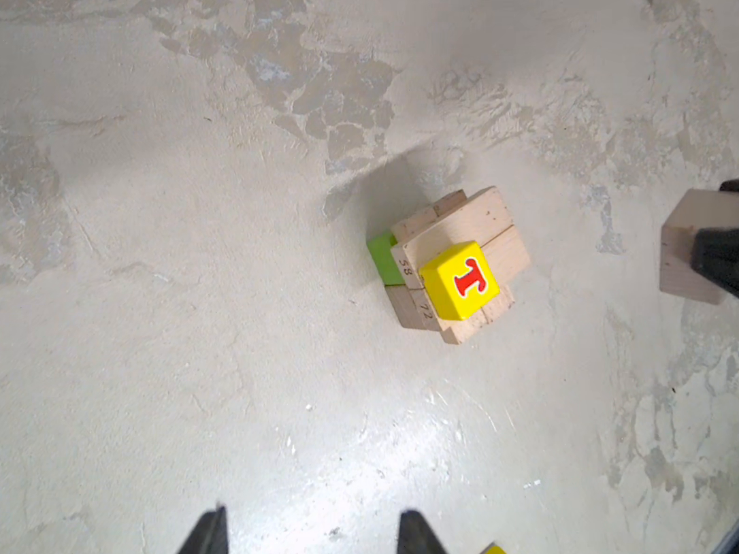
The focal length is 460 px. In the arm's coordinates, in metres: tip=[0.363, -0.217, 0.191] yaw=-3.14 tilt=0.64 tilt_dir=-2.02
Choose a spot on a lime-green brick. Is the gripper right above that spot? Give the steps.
Lime-green brick: pixel (378, 243)
Spot straight below the gripper: (212, 359)
Gap right in the image ≈ 0.102 m
Gap up in the image ≈ 0.065 m
Image right, in the arm's axes = (cos(yaw), sin(yaw)) = (cos(-3.14), sin(-3.14)) = (-1.000, -0.002)
Image up, in the arm's axes = (-sin(yaw), cos(yaw)) = (0.002, -1.000)
Move = gap right × image right + gap up × image up = 0.102 × (-1.000, -0.002) + 0.065 × (0.002, -1.000) = (-0.102, -0.065) m
New position = tip + move = (0.363, -0.217) + (-0.102, -0.065) = (0.261, -0.282) m
Distance to move = √((-0.102)² + (-0.065)²) = 0.121 m
Lined up (within 0.02 m)? 0.121 ≥ 0.02, so no
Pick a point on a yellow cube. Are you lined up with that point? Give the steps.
Yellow cube: pixel (455, 274)
Spot straight below the gripper: (212, 359)
Gap right in the image ≈ 0.113 m
Gap up in the image ≈ 0.045 m
Image right, in the arm's axes = (cos(yaw), sin(yaw)) = (cos(-3.14), sin(-3.14)) = (-1.000, -0.002)
Image up, in the arm's axes = (-sin(yaw), cos(yaw)) = (0.002, -1.000)
Move = gap right × image right + gap up × image up = 0.113 × (-1.000, -0.002) + 0.045 × (0.002, -1.000) = (-0.113, -0.045) m
New position = tip + move = (0.363, -0.217) + (-0.113, -0.045) = (0.250, -0.262) m
Distance to move = √((-0.113)² + (-0.045)²) = 0.122 m
Lined up (within 0.02 m)? 0.122 ≥ 0.02, so no
